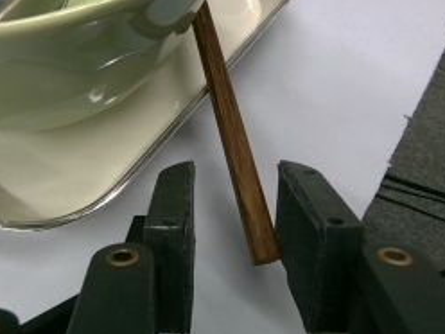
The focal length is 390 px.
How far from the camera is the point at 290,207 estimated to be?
0.288 feet

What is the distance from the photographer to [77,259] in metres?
0.108

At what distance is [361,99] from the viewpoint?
0.153 m

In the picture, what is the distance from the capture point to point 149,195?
12.1cm

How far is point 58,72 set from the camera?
2.90 inches

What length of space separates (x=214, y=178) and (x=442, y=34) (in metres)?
0.128

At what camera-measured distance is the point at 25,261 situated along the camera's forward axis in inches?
4.16

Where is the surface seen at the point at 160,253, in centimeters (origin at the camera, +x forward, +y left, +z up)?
(7.1, 1.2, -1.6)

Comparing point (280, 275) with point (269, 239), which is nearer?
point (269, 239)

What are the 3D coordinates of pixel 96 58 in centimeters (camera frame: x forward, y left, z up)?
(7.6, 2.5, 2.2)

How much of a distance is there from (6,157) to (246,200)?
78 mm

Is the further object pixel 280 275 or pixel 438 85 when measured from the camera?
pixel 438 85

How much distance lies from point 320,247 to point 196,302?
5.1 cm

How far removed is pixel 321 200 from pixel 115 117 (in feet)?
0.258

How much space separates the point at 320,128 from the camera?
0.144 metres

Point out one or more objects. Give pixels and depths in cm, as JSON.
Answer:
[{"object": "green bowl", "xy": [2, 36], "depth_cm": 5.9}, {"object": "brown chopstick", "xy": [232, 138], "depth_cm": 9.9}]

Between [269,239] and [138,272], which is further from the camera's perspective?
[269,239]

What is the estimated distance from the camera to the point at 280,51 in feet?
0.518
